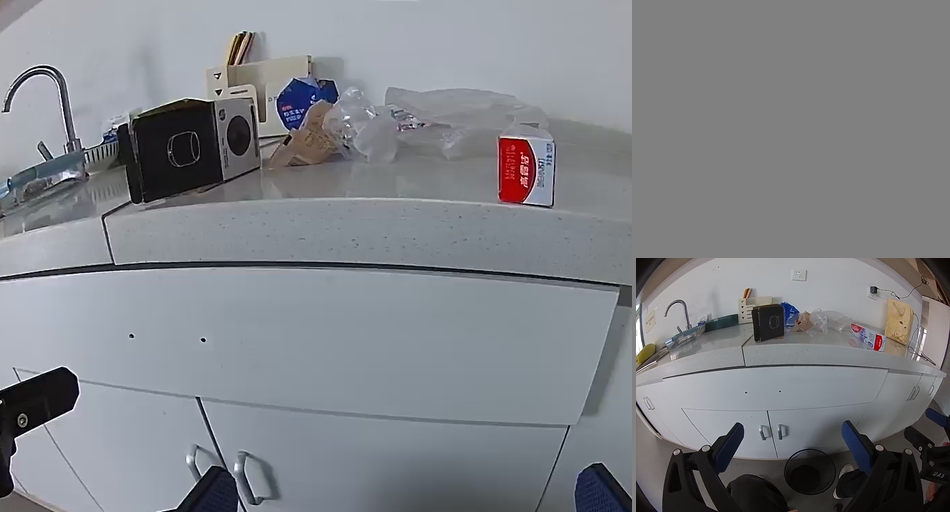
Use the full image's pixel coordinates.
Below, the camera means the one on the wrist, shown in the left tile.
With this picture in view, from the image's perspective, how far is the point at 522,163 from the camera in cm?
25.3

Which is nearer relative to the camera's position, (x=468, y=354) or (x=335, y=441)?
(x=468, y=354)

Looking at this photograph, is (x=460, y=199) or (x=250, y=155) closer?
(x=460, y=199)

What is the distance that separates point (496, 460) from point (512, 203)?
10.99 inches

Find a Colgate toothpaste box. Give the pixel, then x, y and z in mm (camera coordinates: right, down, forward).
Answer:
(525, 172), at (135, -62, 254)

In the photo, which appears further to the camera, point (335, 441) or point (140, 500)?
point (140, 500)

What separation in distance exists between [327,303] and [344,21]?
708 millimetres

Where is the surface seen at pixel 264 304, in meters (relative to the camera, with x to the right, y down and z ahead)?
(-0.043, 0.040, 0.351)

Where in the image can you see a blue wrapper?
(299, 102)

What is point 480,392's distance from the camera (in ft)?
1.094

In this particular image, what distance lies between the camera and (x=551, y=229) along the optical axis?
254 mm

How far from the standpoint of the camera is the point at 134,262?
36.8 centimetres

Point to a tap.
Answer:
(66, 115)

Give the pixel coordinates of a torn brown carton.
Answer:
[310,140]

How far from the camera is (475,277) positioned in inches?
11.35

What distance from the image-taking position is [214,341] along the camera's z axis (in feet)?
1.271

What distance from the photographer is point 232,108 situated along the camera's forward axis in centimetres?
40.5

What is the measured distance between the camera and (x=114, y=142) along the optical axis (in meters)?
0.884

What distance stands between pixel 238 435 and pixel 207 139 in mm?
321

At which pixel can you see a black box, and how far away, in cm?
(186, 151), 37.4 cm

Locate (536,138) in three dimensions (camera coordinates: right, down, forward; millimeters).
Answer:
(138, -84, 245)

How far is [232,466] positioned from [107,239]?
12.69 inches
